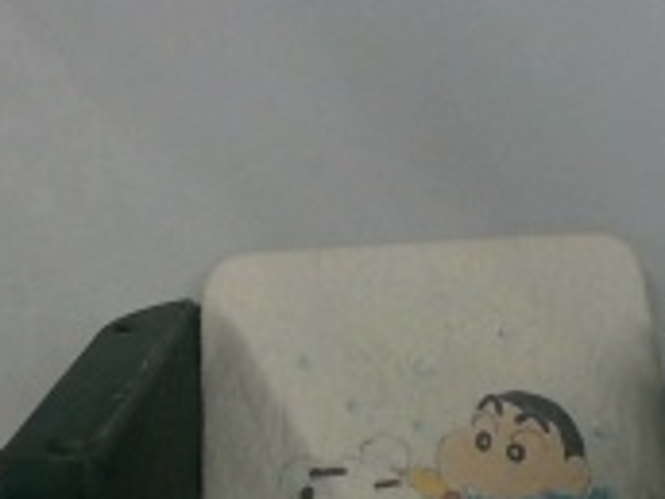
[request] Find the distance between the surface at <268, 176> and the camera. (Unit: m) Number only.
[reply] 0.123
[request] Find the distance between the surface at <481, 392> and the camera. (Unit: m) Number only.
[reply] 0.086
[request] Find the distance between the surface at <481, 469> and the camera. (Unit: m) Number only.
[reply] 0.083
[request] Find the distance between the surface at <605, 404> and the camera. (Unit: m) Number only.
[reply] 0.085
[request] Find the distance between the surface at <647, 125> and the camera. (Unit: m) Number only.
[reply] 0.124
